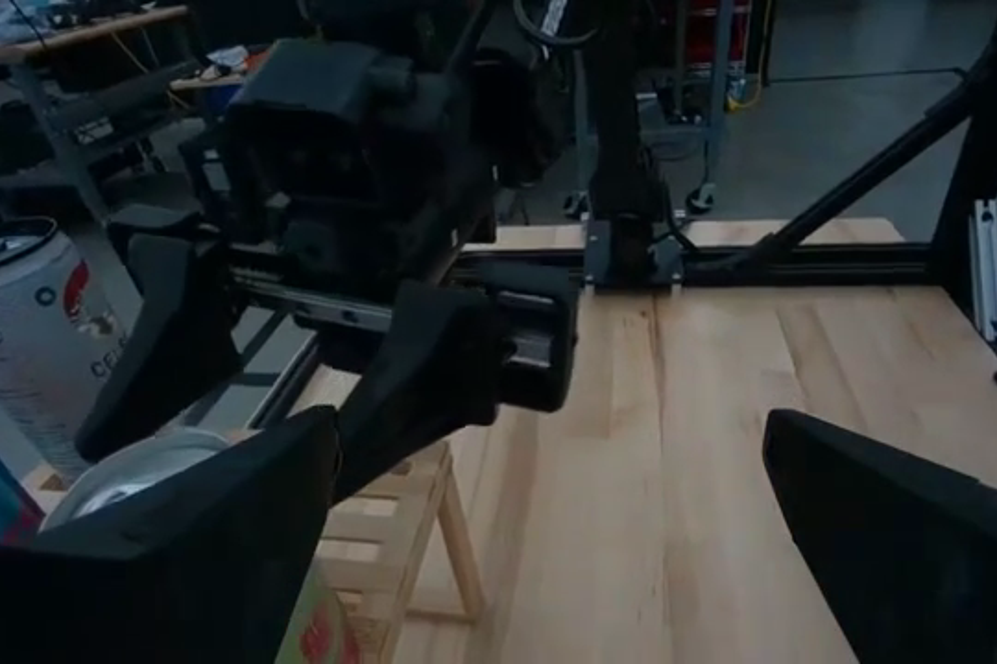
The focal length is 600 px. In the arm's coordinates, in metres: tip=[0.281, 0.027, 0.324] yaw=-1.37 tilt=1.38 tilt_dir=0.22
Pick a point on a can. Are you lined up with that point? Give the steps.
Can: at (15, 305)
Where the gripper would land if it went straight down: below the image
Error right in the image ≈ -0.205 m
Error up in the image ≈ 0.116 m
Image right, in the arm's axes = (cos(yaw), sin(yaw)) = (cos(-1.37), sin(-1.37)) = (0.199, -0.980)
Image up, in the arm's axes = (-sin(yaw), cos(yaw)) = (0.980, 0.199)
Move = error right × image right + error up × image up = -0.205 × (0.199, -0.980) + 0.116 × (0.980, 0.199) = (0.073, 0.224) m
Target = tip + move = (0.281, 0.027) + (0.073, 0.224) = (0.354, 0.251) m
Length of the move = √(0.073² + 0.224²) = 0.236 m
Lined up (within 0.02 m)? 0.236 ≥ 0.02, so no
